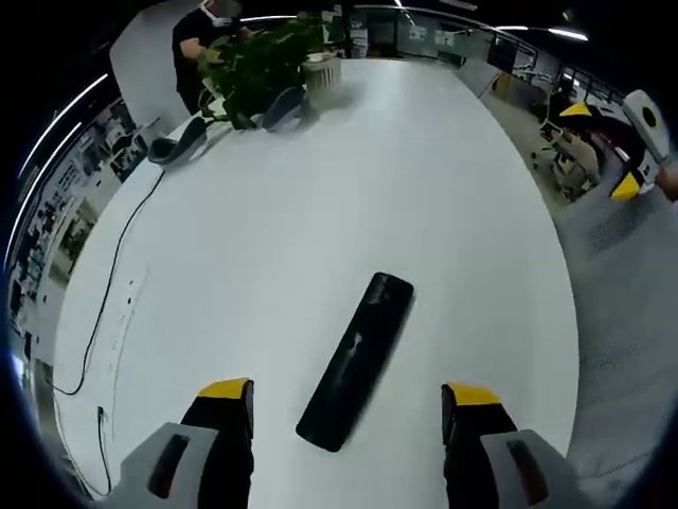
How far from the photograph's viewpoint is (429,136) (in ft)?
1.059

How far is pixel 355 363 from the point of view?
157 mm

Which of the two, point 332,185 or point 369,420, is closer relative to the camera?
point 369,420

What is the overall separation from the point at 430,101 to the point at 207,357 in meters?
0.674

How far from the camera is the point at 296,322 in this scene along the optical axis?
18.7 centimetres

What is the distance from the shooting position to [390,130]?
0.331 metres

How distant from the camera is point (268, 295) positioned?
200mm

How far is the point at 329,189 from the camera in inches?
10.29

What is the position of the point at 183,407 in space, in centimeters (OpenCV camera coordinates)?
(-16.7, 13.4, 14.7)

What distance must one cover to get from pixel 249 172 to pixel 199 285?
19.2 cm

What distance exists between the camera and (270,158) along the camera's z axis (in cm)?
30.9

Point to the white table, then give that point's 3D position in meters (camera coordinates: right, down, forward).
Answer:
[318, 212], at (-0.036, -0.069, 0.244)

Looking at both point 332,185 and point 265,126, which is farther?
point 265,126

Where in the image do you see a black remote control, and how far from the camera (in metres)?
[357,361], 0.158 metres

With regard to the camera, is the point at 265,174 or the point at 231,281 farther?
the point at 265,174

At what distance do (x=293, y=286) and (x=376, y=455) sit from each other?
0.164 m

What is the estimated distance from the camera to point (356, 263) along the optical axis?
0.211 meters

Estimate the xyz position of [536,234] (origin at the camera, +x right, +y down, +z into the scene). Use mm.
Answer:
(245, -52, 217)

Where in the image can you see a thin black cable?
(113,265)

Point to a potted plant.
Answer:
[265, 69]

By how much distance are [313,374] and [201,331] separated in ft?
0.407
